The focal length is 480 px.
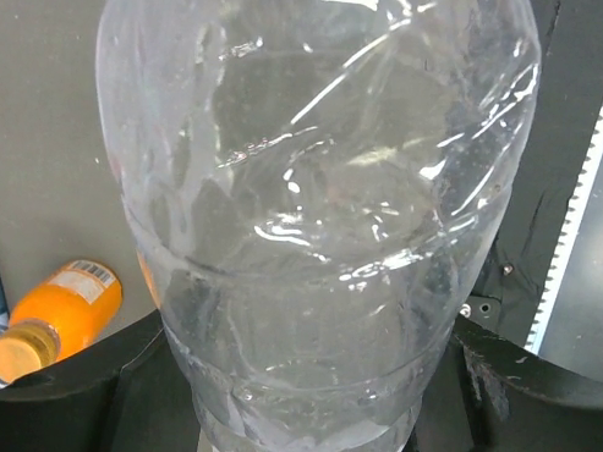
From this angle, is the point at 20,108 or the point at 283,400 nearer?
the point at 283,400

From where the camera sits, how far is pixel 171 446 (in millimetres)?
101

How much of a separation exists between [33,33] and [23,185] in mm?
126

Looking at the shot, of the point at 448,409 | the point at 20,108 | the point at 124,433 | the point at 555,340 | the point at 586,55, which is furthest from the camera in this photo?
the point at 555,340

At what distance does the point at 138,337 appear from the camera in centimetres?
9.6

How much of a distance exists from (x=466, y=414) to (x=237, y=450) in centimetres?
5.1

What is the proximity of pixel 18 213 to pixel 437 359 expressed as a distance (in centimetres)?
42.4

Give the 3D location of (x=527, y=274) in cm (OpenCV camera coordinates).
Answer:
(19.9, 4.2, 41.6)

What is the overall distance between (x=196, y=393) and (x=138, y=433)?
0.087ft

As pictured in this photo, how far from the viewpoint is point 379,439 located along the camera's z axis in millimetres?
106

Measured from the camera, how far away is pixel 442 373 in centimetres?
10.3

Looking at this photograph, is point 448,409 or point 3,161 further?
point 3,161

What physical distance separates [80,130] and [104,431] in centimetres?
37.8

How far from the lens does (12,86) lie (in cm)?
39.0

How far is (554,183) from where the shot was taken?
1.286 ft

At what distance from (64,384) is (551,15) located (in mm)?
405

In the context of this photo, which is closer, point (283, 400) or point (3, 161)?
point (283, 400)

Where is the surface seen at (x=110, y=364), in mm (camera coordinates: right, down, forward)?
(-33, 24, 81)

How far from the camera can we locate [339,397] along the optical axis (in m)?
0.095

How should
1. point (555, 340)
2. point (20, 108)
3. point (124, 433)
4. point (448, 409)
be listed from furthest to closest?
point (555, 340) → point (20, 108) → point (448, 409) → point (124, 433)

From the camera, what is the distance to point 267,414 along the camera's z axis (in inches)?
3.77

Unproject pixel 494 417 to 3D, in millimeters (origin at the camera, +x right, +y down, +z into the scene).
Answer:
(32, 31, 77)

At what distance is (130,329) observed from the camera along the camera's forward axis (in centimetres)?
10.1
